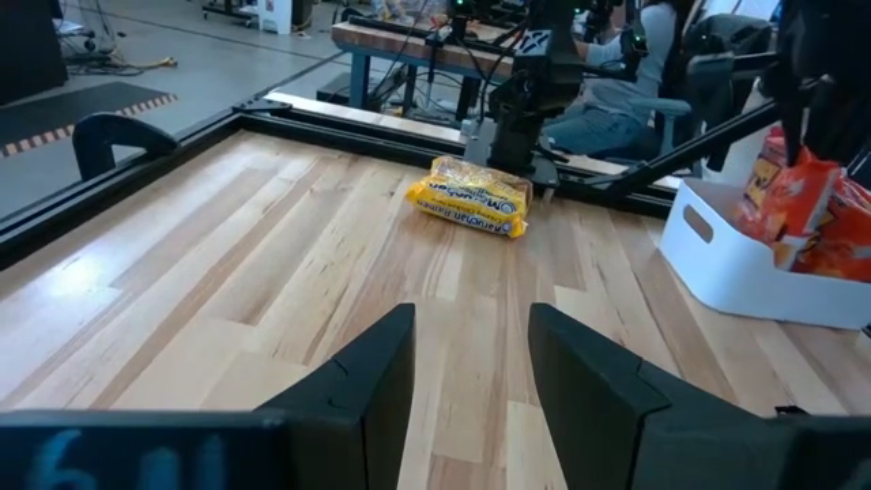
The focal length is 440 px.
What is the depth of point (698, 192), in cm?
47.9
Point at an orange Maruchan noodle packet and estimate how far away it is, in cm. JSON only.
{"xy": [781, 208], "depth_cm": 39.3}
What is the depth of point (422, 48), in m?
1.55
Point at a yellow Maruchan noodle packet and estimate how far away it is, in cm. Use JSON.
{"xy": [472, 195], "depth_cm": 46.1}
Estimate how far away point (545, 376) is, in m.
0.09
